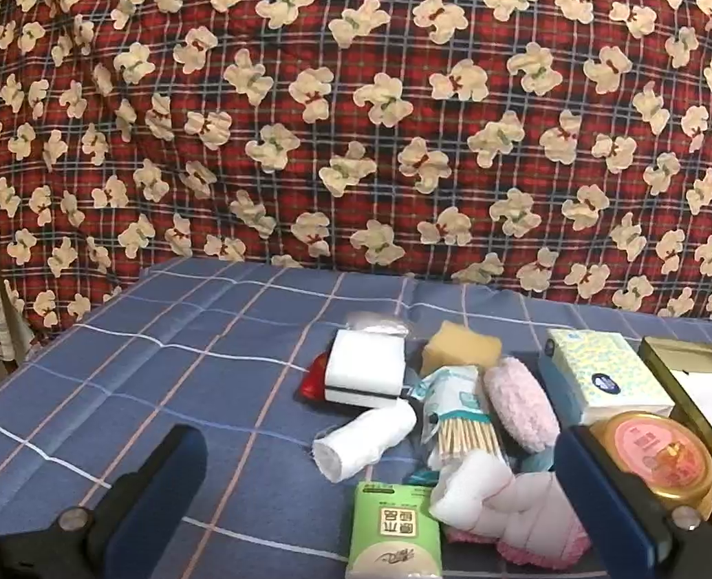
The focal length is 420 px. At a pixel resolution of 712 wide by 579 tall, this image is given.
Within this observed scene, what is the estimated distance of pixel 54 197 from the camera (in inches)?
24.99

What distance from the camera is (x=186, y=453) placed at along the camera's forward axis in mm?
93

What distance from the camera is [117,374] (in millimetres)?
342

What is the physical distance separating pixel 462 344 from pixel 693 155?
0.515 m

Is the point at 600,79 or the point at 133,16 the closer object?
the point at 600,79

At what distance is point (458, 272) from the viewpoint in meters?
0.602

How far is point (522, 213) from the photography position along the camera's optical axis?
1.799ft

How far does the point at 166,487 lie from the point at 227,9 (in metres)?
0.601

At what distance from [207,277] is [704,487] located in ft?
2.002

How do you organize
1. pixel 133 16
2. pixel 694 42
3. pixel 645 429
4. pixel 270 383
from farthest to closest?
1. pixel 133 16
2. pixel 694 42
3. pixel 270 383
4. pixel 645 429

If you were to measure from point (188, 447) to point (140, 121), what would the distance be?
0.629 meters

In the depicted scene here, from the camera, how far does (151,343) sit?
397 mm

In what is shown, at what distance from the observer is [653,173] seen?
0.494m

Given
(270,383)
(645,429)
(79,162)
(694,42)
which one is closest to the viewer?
(645,429)

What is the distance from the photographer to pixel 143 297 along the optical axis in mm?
499

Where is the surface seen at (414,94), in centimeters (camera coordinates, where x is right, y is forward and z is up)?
(7.2, 49.5, 25.0)

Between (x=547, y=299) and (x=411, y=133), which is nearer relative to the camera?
(x=411, y=133)

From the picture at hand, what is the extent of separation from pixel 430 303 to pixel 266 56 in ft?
1.320

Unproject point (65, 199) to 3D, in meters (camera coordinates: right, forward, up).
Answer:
(-0.539, 0.633, 0.171)

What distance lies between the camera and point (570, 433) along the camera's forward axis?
9.4cm

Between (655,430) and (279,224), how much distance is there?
53.4cm

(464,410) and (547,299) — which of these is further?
(547,299)

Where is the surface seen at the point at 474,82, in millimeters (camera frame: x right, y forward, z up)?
(148, 480, 268)
